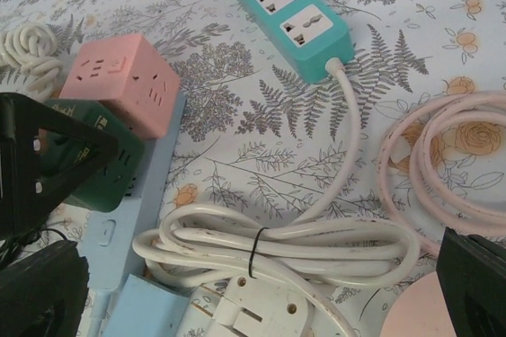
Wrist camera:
If this image were shown on a transparent display and viewed from its back, is the light blue power strip at 113,228 to the right or left of the teal power strip at 304,27?
a: left
b: right
-> b: right
After trading the spots of the light blue power strip at 113,228 and the teal power strip at 304,27, which way would the light blue power strip at 113,228 have moved in the picture, left or right?
a: right
b: left
-> a: right
In the unaltered camera image, is the pink cube at 121,75 to the left or right of the gripper?
a: right
b: left
-> b: left
Going by the picture, should the pink cube at 121,75 be shifted right or left to make it less off-centre?
a: left
b: right
-> b: right
